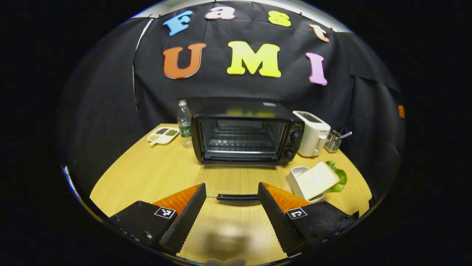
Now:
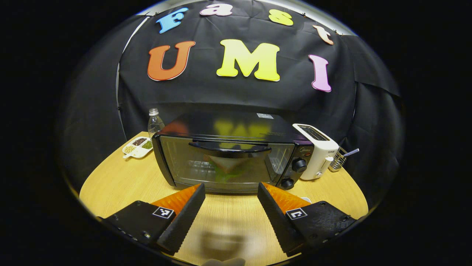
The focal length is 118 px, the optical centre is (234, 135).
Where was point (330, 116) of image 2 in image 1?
[329, 106]
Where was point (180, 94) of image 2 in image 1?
[196, 90]
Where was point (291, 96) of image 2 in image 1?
[291, 89]
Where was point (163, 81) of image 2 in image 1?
[179, 78]
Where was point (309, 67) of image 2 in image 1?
[307, 63]
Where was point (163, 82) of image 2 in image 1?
[180, 79]
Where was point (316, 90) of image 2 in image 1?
[313, 83]
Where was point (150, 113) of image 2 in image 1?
[180, 104]
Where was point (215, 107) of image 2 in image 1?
[227, 100]
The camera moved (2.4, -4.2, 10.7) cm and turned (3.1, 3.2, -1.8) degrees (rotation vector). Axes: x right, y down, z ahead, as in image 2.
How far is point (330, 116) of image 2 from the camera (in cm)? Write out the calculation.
In image 1: (329, 106)
Lens distortion: too large to triangulate
Depth by eye ≈ 56.9 cm
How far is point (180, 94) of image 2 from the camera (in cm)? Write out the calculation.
In image 1: (196, 90)
Lens distortion: too large to triangulate
Depth by eye ≈ 51.8 cm
